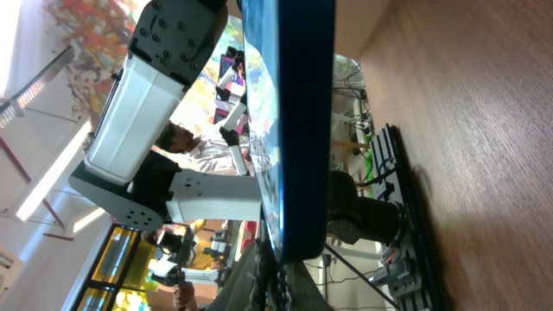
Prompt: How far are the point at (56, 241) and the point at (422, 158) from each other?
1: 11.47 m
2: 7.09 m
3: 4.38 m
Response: 3

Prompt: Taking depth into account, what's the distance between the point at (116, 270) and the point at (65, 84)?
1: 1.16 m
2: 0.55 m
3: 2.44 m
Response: 3

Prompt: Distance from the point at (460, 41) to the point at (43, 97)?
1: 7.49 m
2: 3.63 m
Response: 2

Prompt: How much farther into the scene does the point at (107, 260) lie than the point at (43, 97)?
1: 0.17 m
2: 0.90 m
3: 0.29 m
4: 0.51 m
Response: 2

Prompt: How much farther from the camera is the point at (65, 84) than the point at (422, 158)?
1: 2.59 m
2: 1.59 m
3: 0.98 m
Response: 1

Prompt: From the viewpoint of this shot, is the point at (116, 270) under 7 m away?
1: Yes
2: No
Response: 1

